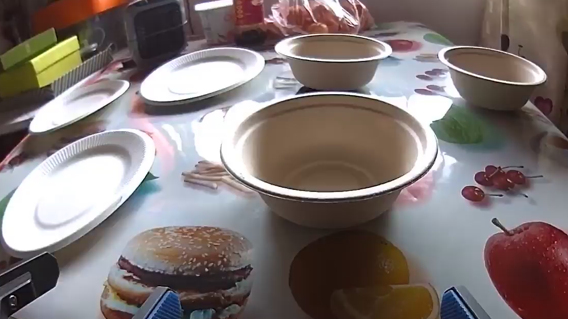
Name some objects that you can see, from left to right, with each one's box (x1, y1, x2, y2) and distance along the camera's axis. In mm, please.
white paper plate: [1, 129, 155, 257]; 238 mm
white paper plate: [29, 79, 129, 134]; 404 mm
white paper plate: [139, 47, 265, 106]; 403 mm
beige paper bowl: [220, 93, 438, 228]; 239 mm
beige paper bowl: [275, 34, 392, 91]; 285 mm
beige paper bowl: [438, 47, 547, 111]; 256 mm

